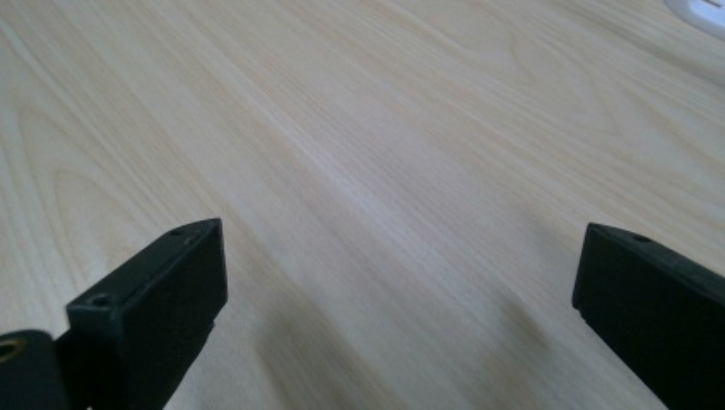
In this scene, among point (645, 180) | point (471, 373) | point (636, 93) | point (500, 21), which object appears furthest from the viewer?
point (500, 21)

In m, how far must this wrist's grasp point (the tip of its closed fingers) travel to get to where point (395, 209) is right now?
0.017

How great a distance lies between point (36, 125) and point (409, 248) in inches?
6.09

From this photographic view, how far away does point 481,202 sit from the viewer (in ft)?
0.424

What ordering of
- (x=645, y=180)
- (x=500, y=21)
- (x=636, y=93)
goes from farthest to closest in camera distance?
(x=500, y=21), (x=636, y=93), (x=645, y=180)

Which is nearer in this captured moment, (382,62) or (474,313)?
(474,313)

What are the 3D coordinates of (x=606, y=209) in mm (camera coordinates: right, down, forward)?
(84, 2, 128)

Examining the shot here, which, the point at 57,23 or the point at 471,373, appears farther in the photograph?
the point at 57,23

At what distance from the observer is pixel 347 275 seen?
0.384ft

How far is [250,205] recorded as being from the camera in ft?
0.424

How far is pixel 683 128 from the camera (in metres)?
0.144

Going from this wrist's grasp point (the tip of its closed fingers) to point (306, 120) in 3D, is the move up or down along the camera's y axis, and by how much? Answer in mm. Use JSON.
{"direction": "up", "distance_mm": 40}

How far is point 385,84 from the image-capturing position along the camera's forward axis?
156mm

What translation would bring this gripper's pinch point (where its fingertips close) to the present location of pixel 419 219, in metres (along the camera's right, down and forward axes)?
(0.011, -0.002, 0.014)

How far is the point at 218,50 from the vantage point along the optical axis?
6.57 inches

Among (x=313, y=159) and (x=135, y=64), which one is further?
(x=135, y=64)

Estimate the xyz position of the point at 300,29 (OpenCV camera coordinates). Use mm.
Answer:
(-29, -82, 173)

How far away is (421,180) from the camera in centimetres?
13.4

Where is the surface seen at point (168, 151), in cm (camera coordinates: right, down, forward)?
(-7.3, -2.0, 14.1)

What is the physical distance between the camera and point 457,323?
110 millimetres

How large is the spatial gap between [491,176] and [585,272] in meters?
0.057

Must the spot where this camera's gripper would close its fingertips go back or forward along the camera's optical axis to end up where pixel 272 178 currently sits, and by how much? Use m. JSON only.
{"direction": "forward", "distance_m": 0.022}

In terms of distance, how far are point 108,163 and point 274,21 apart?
0.097 metres

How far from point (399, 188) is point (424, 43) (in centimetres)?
7.8

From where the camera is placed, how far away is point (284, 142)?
142mm

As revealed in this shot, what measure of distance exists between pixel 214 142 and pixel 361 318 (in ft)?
0.284

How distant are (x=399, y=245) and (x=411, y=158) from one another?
35 mm
